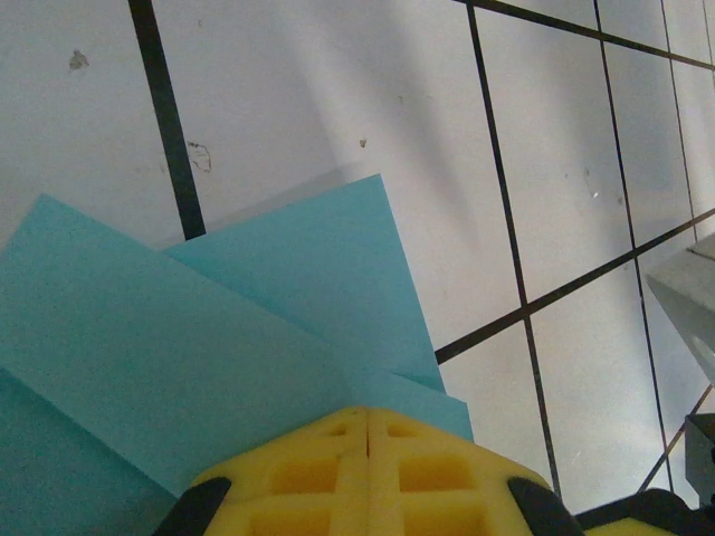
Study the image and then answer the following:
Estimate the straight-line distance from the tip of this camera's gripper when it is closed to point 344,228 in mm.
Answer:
44

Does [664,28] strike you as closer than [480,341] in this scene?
No

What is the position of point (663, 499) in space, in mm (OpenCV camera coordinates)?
(78, 58, 111)

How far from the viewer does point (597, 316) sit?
0.176 meters

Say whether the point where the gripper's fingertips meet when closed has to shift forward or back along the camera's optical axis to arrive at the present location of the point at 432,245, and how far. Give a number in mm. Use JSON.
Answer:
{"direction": "forward", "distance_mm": 24}

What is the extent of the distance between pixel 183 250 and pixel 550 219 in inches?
5.08

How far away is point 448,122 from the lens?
12.5 cm

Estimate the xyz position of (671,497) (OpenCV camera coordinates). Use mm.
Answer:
(80, 57, 111)

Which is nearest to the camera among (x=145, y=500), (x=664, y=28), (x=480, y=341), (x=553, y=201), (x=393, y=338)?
(x=145, y=500)

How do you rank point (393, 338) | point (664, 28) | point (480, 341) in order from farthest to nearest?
point (664, 28) → point (480, 341) → point (393, 338)

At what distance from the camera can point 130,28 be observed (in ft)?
0.243

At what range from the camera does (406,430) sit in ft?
0.265

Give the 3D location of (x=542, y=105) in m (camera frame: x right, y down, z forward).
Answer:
(0.068, -0.060, 0.160)

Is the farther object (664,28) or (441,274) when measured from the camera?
(664,28)

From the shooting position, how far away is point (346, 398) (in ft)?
0.297

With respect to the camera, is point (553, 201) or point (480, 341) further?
point (553, 201)

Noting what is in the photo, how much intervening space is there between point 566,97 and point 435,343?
0.397 feet

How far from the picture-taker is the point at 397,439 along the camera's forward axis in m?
0.076

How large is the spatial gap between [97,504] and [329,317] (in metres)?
0.050

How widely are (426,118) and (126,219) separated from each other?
8.1cm

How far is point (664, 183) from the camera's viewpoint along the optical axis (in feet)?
0.780

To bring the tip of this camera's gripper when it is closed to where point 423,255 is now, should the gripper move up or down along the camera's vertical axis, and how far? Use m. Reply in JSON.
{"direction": "up", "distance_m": 0.038}

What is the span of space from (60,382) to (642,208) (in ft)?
0.798

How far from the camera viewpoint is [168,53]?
0.256 ft

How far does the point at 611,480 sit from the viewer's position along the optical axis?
0.175 m

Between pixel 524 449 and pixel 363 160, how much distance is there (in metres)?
0.103

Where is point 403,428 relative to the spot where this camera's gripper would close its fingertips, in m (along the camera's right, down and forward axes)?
(0.008, -0.005, -0.012)
